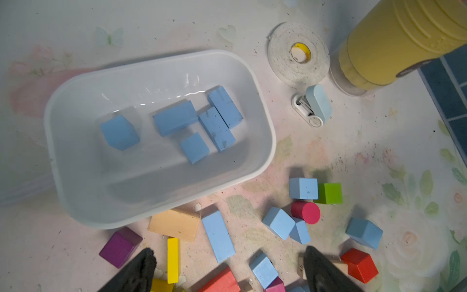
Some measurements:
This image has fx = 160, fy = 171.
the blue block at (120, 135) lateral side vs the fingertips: left
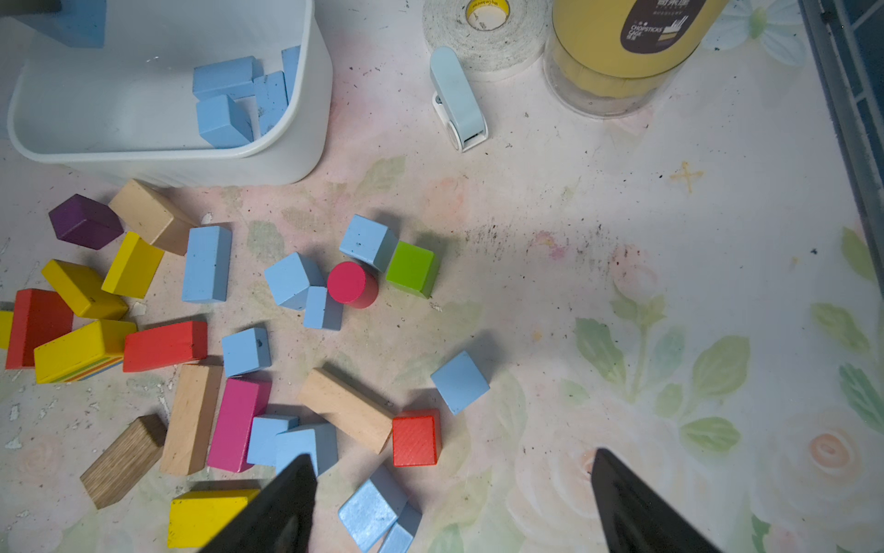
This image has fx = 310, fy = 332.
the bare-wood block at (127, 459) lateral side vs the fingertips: left
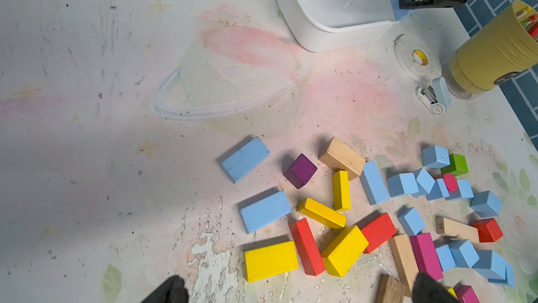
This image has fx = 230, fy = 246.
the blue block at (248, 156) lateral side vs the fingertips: left
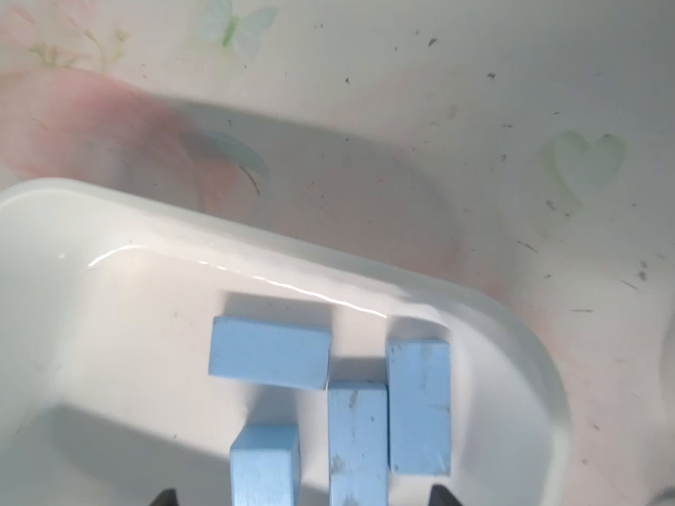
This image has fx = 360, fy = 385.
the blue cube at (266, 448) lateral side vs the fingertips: left
